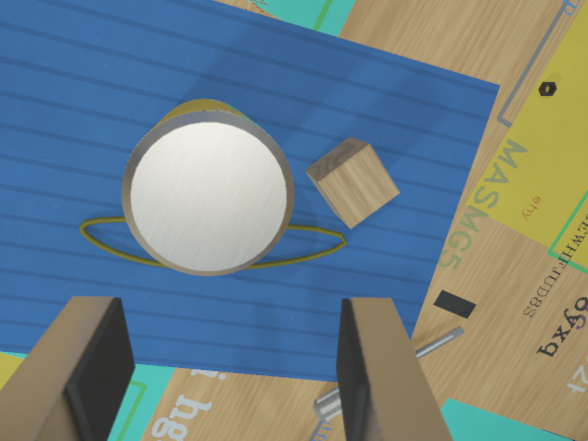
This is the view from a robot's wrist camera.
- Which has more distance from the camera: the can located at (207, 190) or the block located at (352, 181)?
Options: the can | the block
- the block
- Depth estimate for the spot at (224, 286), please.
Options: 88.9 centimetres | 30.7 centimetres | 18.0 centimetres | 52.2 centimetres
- 30.7 centimetres
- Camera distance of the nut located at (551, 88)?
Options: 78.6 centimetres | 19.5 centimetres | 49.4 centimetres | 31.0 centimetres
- 31.0 centimetres
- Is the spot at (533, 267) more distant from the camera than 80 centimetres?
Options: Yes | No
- No
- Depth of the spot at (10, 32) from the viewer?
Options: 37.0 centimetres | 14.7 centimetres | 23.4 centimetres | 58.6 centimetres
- 23.4 centimetres
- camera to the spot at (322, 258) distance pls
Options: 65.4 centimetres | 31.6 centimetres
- 31.6 centimetres
